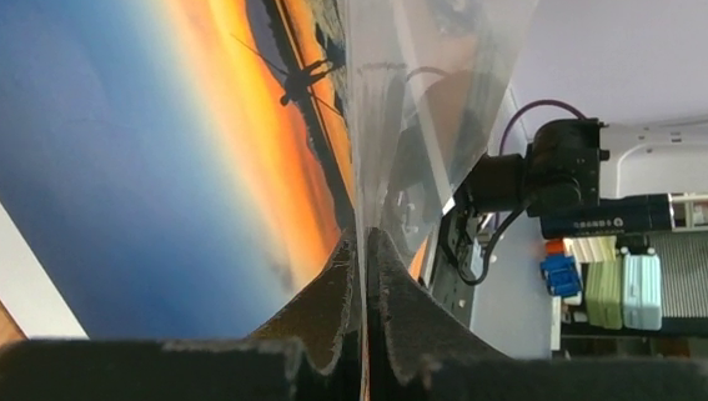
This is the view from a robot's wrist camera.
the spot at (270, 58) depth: 28.2 cm
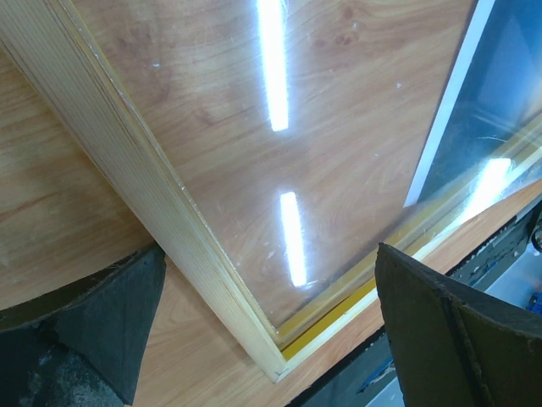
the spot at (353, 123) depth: 19.1 cm
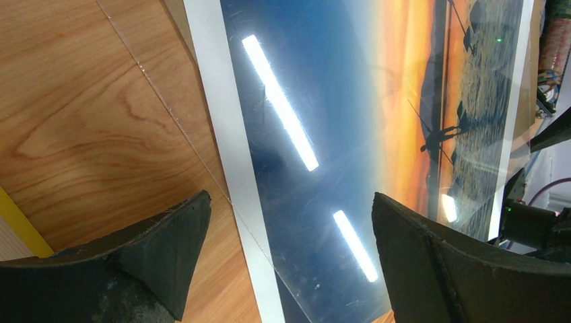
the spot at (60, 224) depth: 11.6 cm
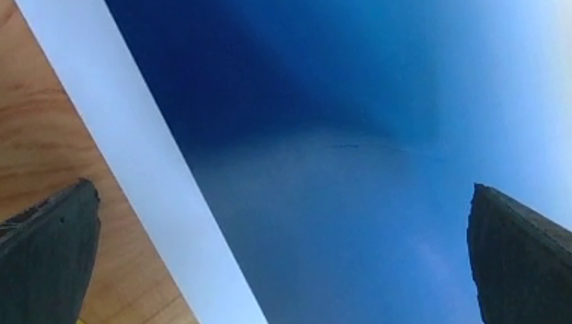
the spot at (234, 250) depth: 17.0 cm
